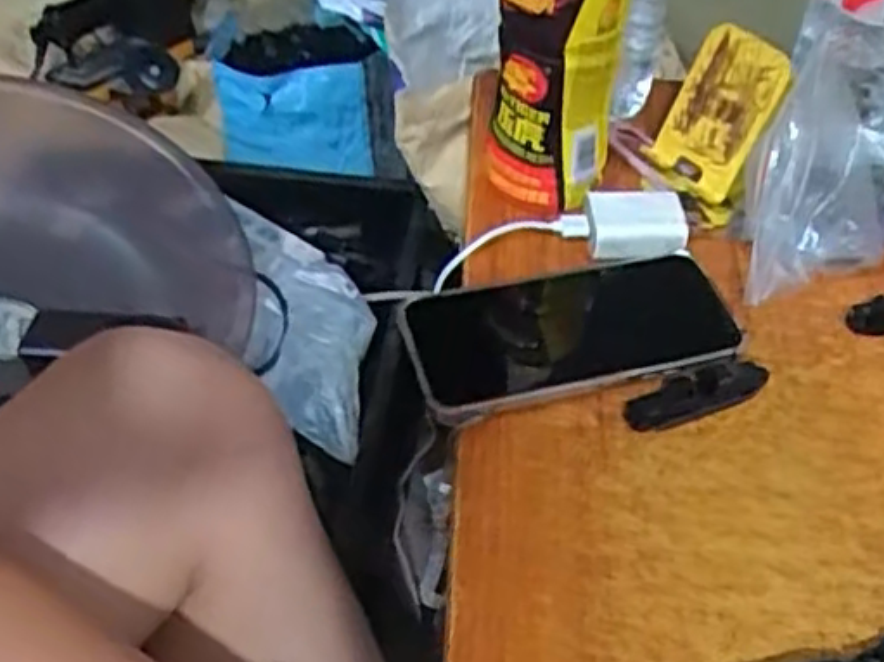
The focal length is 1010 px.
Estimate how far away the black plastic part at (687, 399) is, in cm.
50.3
